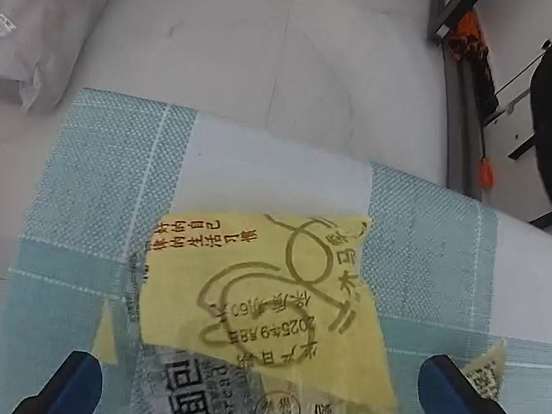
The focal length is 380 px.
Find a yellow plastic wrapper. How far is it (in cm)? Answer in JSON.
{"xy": [273, 295], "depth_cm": 10.5}
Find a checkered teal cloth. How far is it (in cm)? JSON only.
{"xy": [460, 276], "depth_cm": 14.9}
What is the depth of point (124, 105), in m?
0.138
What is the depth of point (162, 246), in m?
0.116
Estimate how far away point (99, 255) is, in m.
0.126
